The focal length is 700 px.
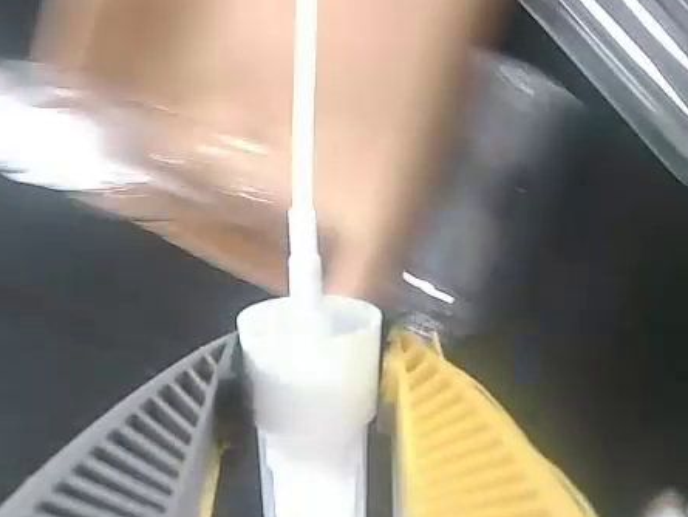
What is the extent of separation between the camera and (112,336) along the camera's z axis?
366 mm

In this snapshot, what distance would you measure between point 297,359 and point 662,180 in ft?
0.656

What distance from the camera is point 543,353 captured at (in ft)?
0.920

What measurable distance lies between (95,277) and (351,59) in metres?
0.179

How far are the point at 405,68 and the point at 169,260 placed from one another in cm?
14.9

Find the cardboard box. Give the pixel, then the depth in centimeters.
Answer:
(265,59), 33.0 centimeters

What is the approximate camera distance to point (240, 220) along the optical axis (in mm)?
329

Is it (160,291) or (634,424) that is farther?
(160,291)

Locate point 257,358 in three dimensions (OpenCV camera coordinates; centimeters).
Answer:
(-1.5, 1.7, 11.9)

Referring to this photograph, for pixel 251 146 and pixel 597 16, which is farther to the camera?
pixel 251 146

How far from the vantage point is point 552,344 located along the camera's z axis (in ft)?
0.916

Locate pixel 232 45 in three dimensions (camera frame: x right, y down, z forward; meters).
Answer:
(-0.054, -0.102, 0.337)

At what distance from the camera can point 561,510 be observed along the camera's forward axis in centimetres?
9.0

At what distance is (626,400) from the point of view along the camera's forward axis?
0.881 feet

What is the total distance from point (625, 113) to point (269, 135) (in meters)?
0.153

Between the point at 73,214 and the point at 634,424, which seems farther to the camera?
the point at 73,214

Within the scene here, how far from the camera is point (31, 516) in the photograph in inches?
3.25

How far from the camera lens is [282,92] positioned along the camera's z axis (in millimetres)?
327
